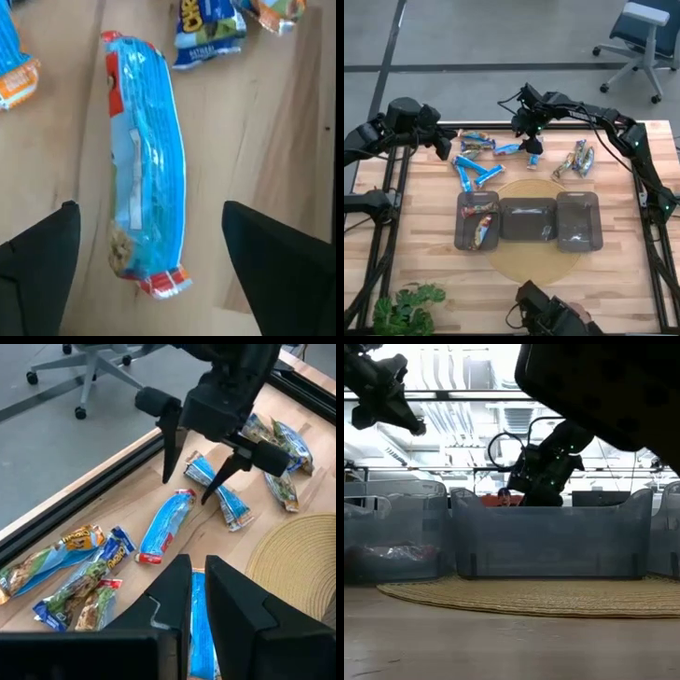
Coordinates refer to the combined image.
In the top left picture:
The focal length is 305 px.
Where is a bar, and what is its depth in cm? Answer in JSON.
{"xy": [145, 168], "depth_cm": 13.4}
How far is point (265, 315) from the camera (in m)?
0.08
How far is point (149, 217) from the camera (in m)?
0.13
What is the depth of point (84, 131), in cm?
16.5
